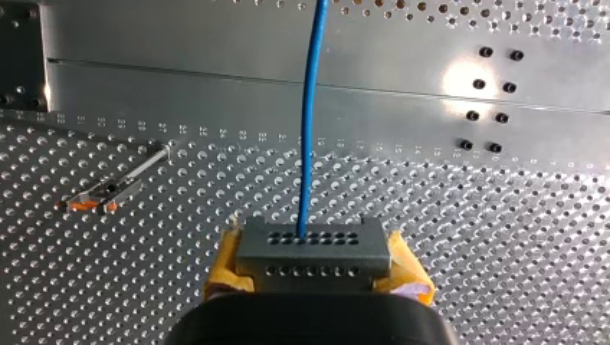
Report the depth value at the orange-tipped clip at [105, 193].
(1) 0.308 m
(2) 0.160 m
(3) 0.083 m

(1) 0.308 m

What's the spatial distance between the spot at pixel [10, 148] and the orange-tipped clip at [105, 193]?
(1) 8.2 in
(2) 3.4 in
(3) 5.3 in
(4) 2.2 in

(1) 8.2 in

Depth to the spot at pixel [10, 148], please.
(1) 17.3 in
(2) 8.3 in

(1) 17.3 in

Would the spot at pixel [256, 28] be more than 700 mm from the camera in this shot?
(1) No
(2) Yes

(1) No

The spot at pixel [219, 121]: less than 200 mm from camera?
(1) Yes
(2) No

(2) No

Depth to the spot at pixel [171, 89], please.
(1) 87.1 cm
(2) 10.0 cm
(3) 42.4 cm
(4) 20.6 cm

(3) 42.4 cm

